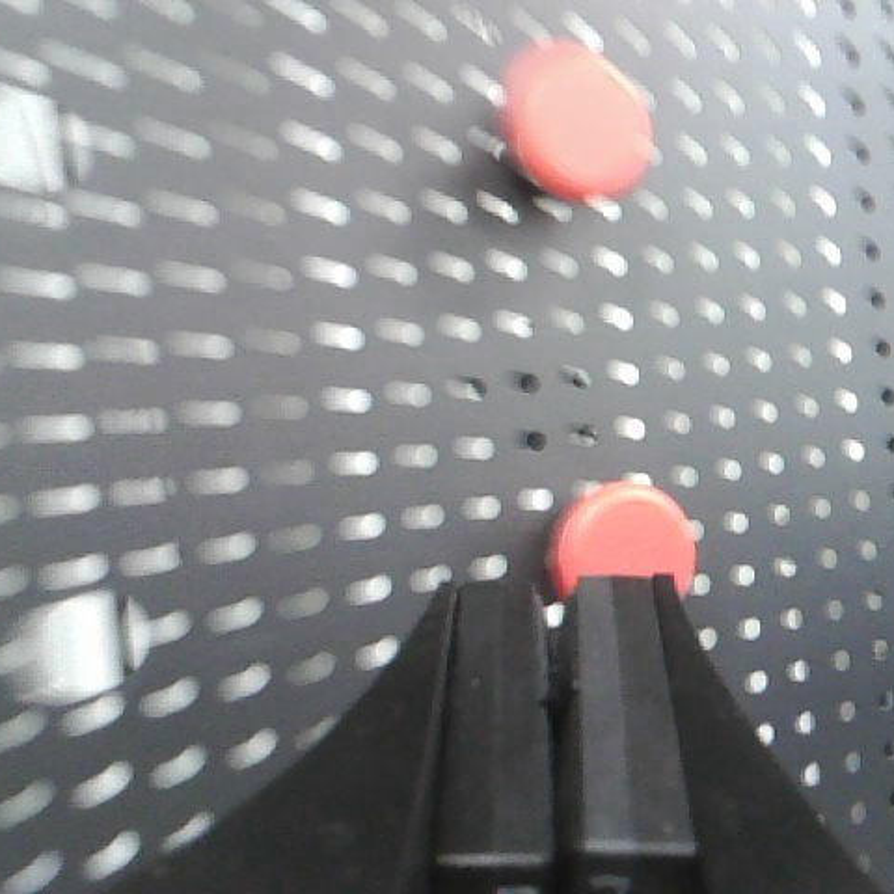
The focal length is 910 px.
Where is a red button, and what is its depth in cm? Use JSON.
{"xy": [576, 116], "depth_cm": 23.0}
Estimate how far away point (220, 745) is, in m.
0.214
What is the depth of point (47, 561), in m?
0.198
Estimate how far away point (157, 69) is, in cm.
21.1
